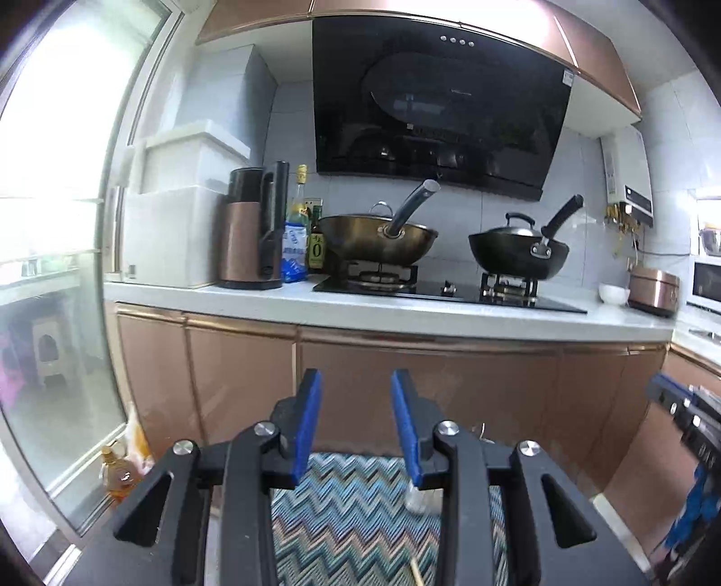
How much farther into the scene does the point at (251, 101) lie than the zigzag-patterned mat at (355, 510)?
Options: 76.2cm | 167.2cm | 34.7cm | 15.8cm
34.7cm

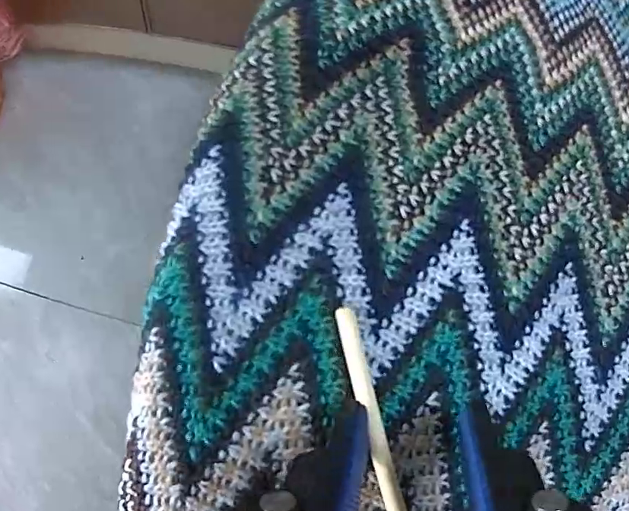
How much farther into the scene does the tiled floor at (27, 267) lie than the point at (182, 430)?
Options: 46.8cm | 30.3cm
46.8cm

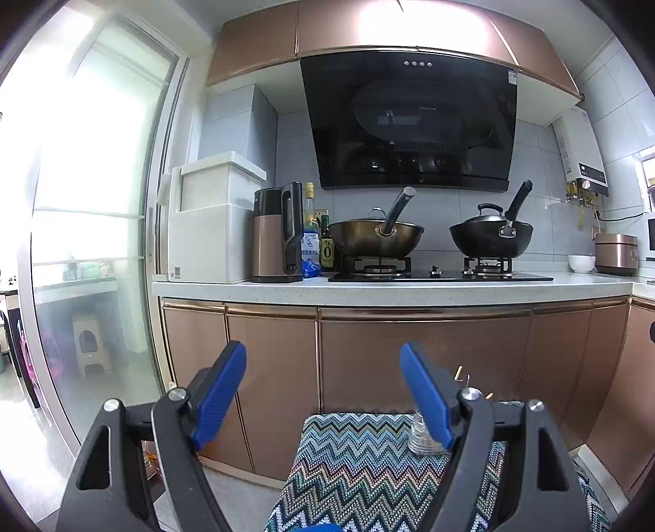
How much farther into the scene does the point at (272, 488) lie than the point at (527, 232)?
Options: 1.1cm | 2.3cm | 9.2cm | 4.5cm
9.2cm

